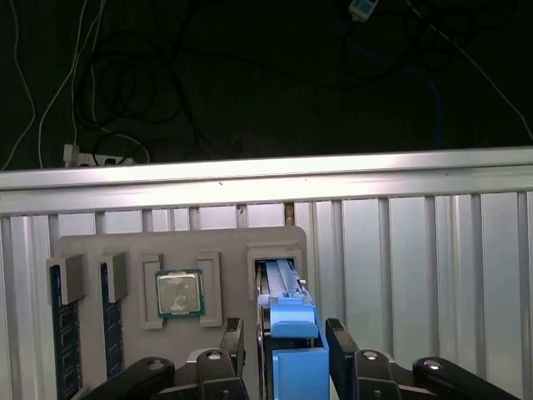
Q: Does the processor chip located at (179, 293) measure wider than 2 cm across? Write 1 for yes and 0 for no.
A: 1
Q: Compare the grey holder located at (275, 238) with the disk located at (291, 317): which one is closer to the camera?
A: The disk
